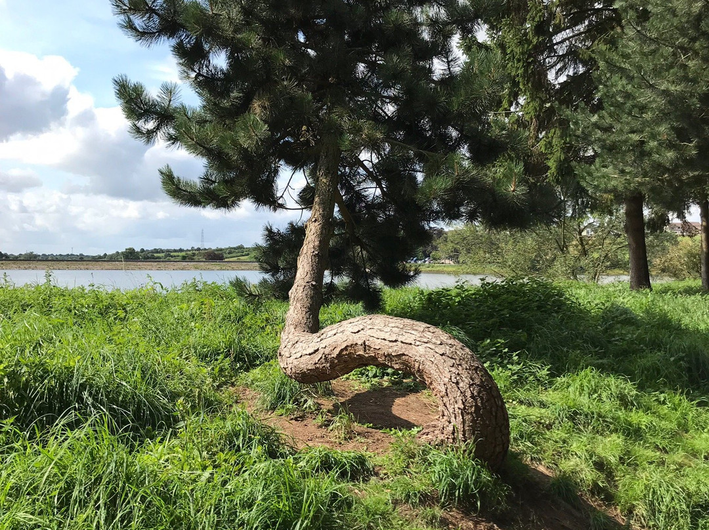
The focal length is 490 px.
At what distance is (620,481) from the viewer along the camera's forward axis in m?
3.57

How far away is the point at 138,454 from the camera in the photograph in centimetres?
257

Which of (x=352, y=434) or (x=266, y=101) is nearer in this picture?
(x=352, y=434)

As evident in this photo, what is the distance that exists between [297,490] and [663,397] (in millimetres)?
4064

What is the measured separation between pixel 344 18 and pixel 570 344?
4.53 metres

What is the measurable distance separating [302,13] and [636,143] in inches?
267

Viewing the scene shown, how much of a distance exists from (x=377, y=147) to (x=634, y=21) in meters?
6.96

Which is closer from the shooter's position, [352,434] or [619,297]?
[352,434]

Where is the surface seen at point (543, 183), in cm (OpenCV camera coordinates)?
(228, -97, 591)

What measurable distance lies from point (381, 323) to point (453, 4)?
14.3ft

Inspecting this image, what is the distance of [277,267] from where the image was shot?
6836mm

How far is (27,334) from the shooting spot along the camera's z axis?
397 centimetres

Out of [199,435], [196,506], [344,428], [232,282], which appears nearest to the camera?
[196,506]

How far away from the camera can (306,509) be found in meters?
2.38

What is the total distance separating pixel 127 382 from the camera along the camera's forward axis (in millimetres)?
3346

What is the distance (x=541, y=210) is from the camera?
562 cm

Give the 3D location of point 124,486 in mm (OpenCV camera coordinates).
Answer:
(-1077, 1037, 2303)

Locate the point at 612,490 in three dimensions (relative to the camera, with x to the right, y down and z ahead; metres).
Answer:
(1.83, 1.60, 3.50)

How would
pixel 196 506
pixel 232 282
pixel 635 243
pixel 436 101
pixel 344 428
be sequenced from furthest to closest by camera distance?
pixel 635 243, pixel 232 282, pixel 436 101, pixel 344 428, pixel 196 506

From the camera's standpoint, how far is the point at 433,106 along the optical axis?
5234 millimetres

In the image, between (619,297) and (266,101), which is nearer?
(266,101)

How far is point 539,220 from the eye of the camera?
18.7 feet

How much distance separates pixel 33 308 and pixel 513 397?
5.80m
